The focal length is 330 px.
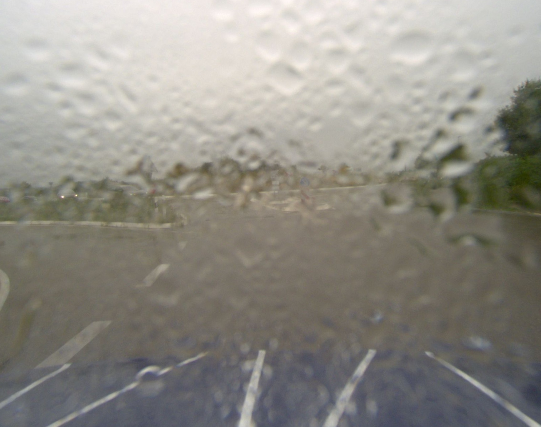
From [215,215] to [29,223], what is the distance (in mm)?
10654

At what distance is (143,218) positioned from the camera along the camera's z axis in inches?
584

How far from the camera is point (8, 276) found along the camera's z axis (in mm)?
7394

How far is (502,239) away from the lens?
812 cm

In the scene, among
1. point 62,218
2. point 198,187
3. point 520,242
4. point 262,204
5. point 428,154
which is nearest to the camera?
point 520,242

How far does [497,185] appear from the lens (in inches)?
731

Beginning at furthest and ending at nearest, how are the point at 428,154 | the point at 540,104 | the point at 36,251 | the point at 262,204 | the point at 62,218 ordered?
the point at 428,154 > the point at 262,204 > the point at 62,218 > the point at 540,104 > the point at 36,251

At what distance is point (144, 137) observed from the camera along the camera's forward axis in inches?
585

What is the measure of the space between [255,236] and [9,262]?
274 inches

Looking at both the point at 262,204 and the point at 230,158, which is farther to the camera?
the point at 230,158

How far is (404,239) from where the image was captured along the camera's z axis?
28.2 feet

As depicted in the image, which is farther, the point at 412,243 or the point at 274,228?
the point at 274,228

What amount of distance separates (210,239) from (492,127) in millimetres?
19743

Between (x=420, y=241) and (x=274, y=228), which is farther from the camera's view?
(x=274, y=228)

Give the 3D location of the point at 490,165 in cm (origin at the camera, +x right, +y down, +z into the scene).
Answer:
(1339, -295, 2010)

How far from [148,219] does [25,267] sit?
6.67m

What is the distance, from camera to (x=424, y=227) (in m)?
10.7

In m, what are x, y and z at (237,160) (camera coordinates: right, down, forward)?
(-5.44, -8.60, 52.30)

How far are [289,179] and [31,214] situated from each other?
77.6 feet

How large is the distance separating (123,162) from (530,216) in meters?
16.6

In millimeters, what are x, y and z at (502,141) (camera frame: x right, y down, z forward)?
(13964, -4377, 19761)

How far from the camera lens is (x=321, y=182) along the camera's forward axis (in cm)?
3772

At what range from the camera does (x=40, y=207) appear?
84.3 feet
